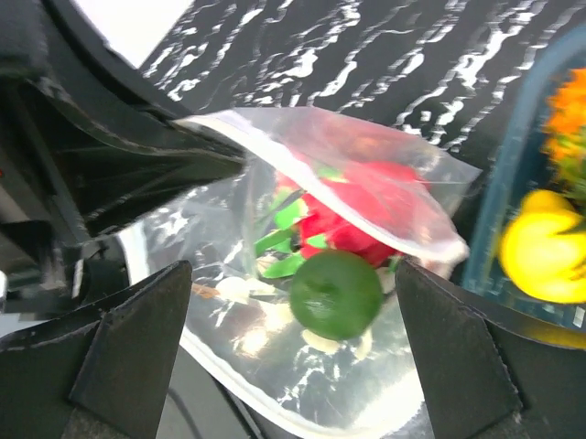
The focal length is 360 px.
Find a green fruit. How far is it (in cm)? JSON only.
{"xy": [336, 292], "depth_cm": 25.2}
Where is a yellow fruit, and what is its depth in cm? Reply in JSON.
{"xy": [537, 200], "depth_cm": 28.0}
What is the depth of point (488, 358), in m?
0.079
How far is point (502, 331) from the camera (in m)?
0.076
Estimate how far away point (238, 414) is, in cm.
38.0
